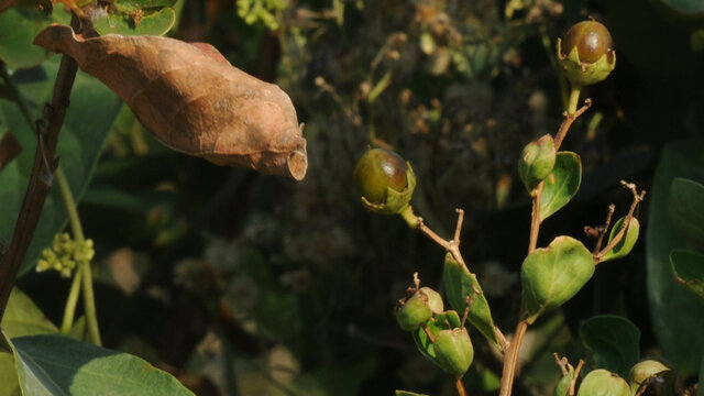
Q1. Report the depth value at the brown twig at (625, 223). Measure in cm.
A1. 20.0 cm or so.

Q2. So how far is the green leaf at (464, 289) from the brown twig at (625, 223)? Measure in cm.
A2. Looks like 2.2 cm.

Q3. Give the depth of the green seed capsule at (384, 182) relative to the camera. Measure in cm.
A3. 20.0 cm.

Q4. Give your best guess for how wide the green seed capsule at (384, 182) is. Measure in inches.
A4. Around 0.3 in, I'd say.

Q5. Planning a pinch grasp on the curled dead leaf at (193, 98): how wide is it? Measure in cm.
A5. Maybe 1.3 cm.

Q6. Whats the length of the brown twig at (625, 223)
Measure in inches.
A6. 0.4 in end to end.

